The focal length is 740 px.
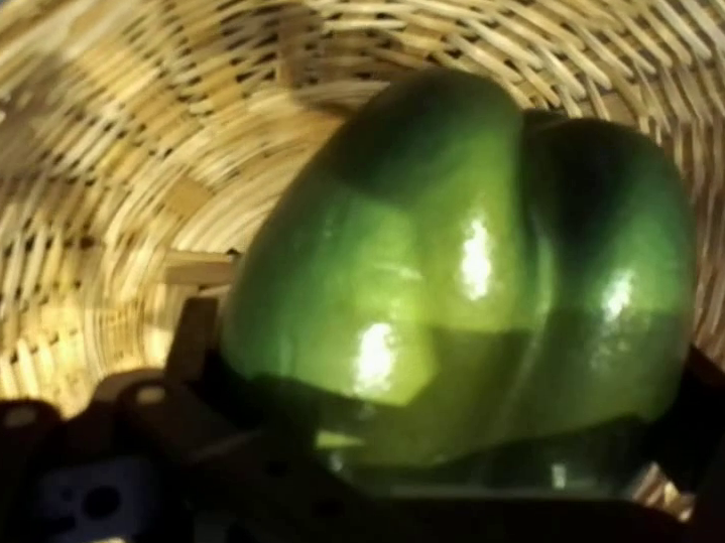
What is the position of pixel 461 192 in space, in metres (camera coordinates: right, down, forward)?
(0.015, -0.012, 0.114)

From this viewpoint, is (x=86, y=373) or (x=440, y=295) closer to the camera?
(x=440, y=295)

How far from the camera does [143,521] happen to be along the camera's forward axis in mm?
113

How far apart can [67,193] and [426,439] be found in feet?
0.31

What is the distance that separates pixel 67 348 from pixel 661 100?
0.495 ft

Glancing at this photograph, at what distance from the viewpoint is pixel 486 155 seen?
117 mm

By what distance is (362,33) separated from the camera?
161 millimetres

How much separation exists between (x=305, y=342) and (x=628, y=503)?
4.8 centimetres

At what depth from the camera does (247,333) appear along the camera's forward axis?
4.57 inches

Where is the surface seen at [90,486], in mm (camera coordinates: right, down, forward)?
(-41, 32, 107)

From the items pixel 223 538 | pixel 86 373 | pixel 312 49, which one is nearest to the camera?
pixel 223 538

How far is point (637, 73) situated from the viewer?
0.567 ft

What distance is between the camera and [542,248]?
0.402 ft

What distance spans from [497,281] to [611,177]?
1.05 inches

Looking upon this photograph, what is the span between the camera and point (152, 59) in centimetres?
14.0

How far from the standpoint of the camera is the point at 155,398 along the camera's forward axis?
0.11 m

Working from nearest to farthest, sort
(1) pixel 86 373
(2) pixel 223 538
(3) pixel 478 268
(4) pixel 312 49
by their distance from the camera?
1. (2) pixel 223 538
2. (3) pixel 478 268
3. (4) pixel 312 49
4. (1) pixel 86 373

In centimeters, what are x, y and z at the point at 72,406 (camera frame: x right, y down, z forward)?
(-7.3, 3.4, 18.1)

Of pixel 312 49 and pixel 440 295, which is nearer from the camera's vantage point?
pixel 440 295

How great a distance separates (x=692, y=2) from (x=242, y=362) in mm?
114

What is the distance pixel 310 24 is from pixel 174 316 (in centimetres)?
8.1

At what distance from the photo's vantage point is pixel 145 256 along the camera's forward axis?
17.9 centimetres
